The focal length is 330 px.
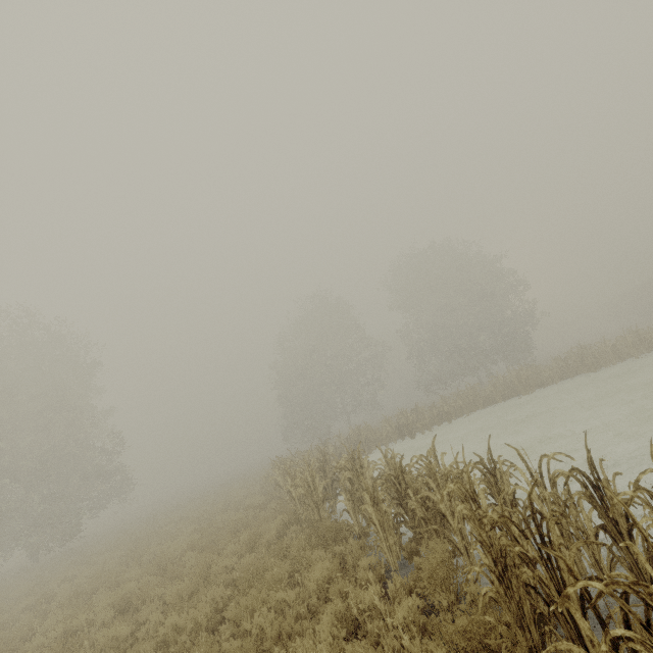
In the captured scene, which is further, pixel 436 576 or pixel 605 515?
pixel 436 576

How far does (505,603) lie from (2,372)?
32918mm

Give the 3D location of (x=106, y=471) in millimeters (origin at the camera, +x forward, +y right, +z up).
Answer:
(24844, -16731, -11063)

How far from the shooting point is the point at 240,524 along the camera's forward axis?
1160cm

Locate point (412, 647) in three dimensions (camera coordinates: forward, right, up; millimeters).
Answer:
(3428, 905, -3369)

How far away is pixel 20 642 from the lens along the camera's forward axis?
783 centimetres

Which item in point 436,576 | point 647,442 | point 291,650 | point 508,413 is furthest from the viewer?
point 508,413

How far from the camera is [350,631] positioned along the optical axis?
15.0 feet

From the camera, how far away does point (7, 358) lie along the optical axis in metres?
24.8

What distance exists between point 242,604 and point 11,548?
83.6 feet

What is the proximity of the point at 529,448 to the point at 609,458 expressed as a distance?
3.47 metres

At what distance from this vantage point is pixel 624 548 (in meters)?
3.54

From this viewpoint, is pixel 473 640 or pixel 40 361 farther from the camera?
pixel 40 361

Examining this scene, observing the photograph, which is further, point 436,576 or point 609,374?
point 609,374

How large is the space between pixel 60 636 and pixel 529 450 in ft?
45.1

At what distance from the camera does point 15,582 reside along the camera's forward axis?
1688 cm

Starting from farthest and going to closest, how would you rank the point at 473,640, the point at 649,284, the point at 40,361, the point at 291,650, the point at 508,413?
the point at 649,284
the point at 40,361
the point at 508,413
the point at 291,650
the point at 473,640

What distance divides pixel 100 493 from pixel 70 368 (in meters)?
10.8
